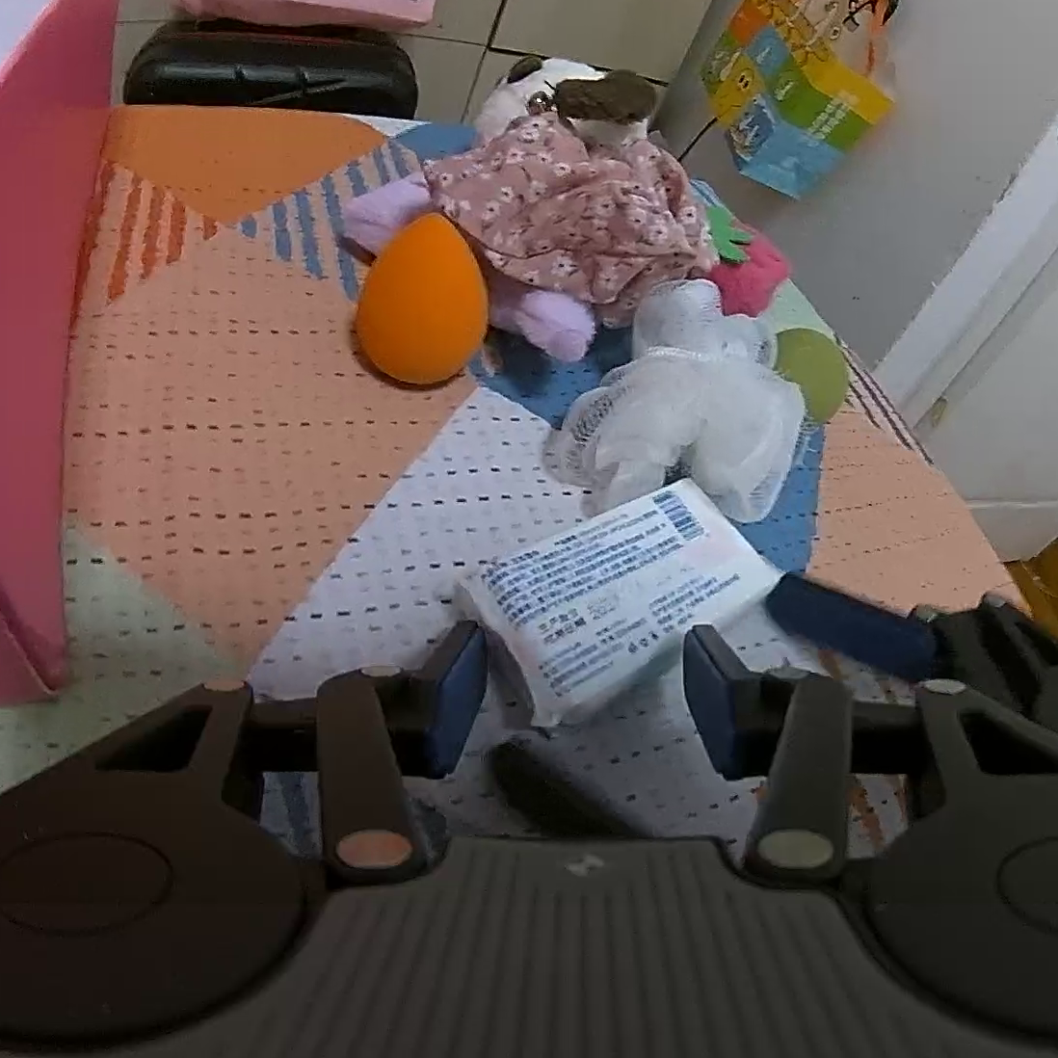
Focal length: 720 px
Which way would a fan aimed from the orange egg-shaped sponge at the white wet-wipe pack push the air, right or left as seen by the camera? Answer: right
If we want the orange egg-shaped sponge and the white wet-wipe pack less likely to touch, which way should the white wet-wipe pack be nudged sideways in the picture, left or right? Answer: right
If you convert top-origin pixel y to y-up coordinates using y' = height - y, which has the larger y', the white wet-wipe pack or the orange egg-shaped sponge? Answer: the orange egg-shaped sponge
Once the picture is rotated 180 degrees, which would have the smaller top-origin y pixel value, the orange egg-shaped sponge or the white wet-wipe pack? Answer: the white wet-wipe pack
